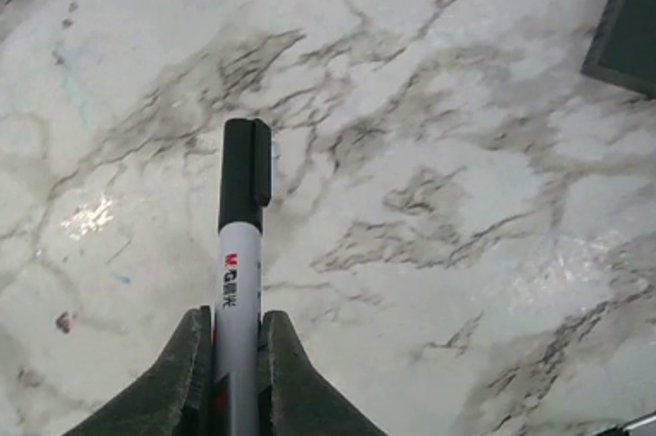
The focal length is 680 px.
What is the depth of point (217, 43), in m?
0.29
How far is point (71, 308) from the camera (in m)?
0.31
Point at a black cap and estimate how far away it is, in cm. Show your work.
Position in the image: (246, 138)
Opposite edges: (223, 173), (271, 175)
Size in the image = √((271 - 223)² + (175 - 173)²) = 48 px
Actual size ≈ 1.2 cm
Depth = focal length × actual size / size in the image = 680 × 1.2 / 48 = 17.0 cm
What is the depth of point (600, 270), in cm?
27.7
